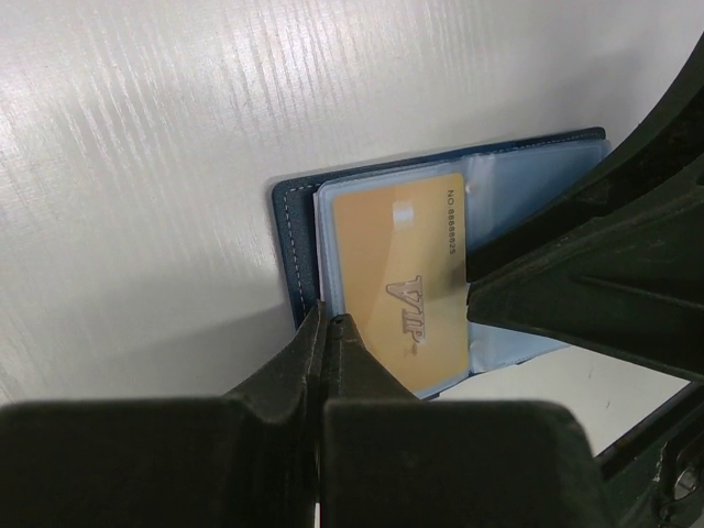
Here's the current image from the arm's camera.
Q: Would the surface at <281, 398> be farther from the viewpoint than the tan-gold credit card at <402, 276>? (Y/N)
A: N
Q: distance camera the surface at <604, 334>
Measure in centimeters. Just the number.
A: 14.2
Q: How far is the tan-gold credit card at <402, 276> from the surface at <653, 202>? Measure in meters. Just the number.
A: 0.081
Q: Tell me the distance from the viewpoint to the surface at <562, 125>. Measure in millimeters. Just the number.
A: 191
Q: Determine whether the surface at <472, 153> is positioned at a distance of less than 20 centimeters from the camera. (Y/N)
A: Y
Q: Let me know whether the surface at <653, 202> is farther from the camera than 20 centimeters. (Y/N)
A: N
